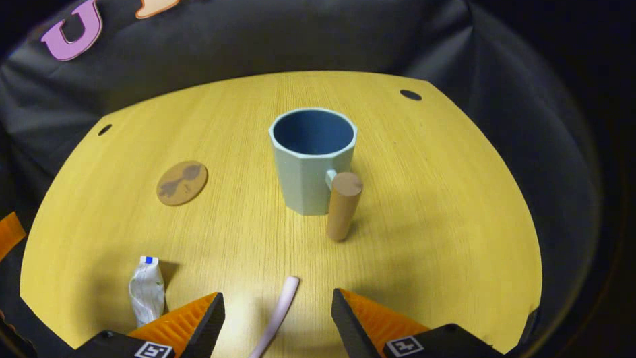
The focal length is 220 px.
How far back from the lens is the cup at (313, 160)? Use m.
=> Looks like 0.167 m.
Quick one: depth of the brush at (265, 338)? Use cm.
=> Roughly 14.3 cm from the viewpoint.
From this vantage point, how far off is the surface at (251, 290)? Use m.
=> 0.179 m or so.
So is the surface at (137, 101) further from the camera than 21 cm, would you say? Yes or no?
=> Yes
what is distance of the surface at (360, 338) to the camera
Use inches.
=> Looks like 3.0 in.
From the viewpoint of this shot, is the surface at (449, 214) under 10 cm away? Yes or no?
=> No
